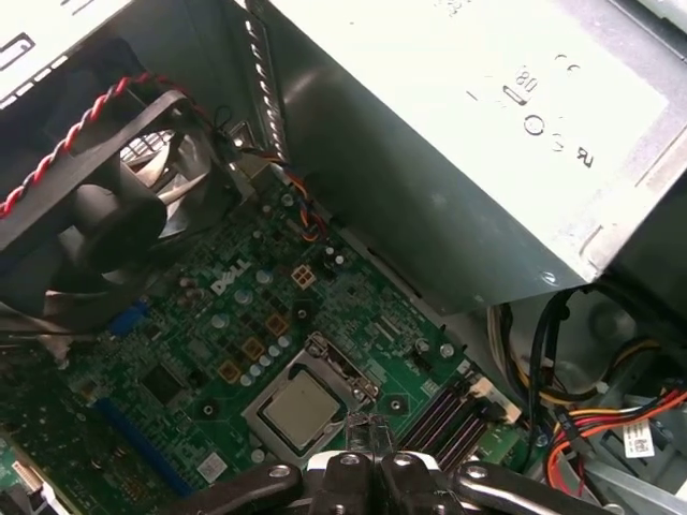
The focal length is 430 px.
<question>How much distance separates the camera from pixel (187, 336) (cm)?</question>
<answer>I'd estimate 24.7cm.</answer>
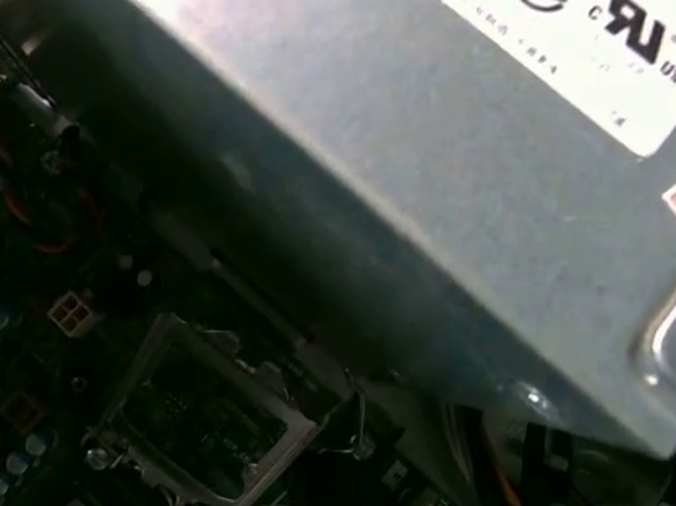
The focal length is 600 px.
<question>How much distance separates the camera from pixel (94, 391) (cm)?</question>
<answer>I'd estimate 17.7cm.</answer>
